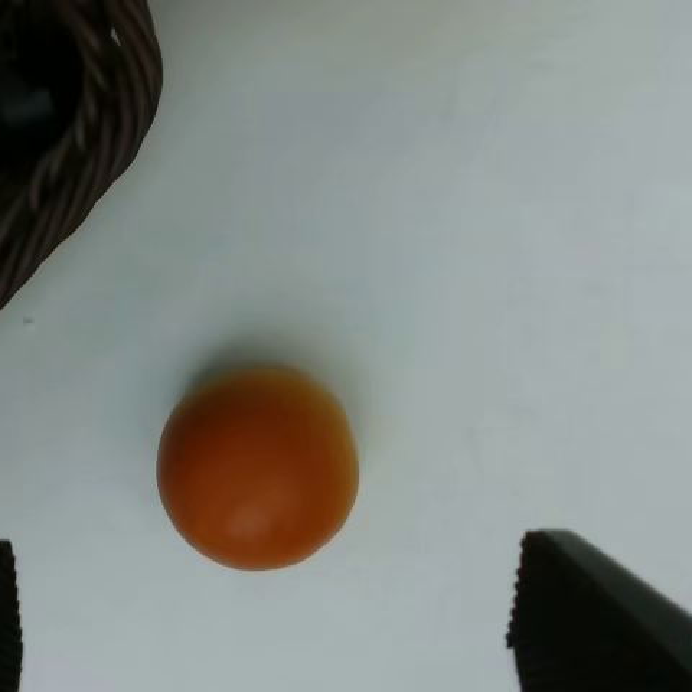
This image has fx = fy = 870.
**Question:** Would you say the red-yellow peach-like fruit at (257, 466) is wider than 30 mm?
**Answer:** yep

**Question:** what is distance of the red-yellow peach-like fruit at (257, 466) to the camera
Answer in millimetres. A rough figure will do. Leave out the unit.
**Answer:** 268

